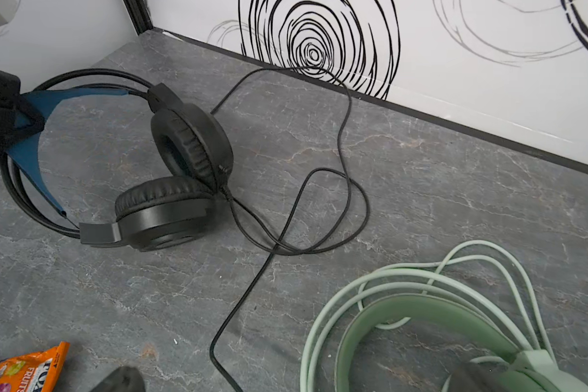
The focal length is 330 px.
Sorting the black headphones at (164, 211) and the mint-green headset by pixel row counted from the top, smallest first, which ends up first in the list: the mint-green headset or the black headphones?
[A] the mint-green headset [B] the black headphones
B
Would moving the black headphones leftward in the camera view bring it horizontally closer to the mint-green headset?
[A] no [B] yes
A
Scanning the photo from top to bottom, do you reach the mint-green headset after the black headphones?
[A] no [B] yes
B
If the image were rotated by two quarter turns, would the black headphones sit on the right or left?
[A] left [B] right
B
I want a half-size crop that includes the mint-green headset. Which half do I discard, left or right?
[A] right [B] left
B
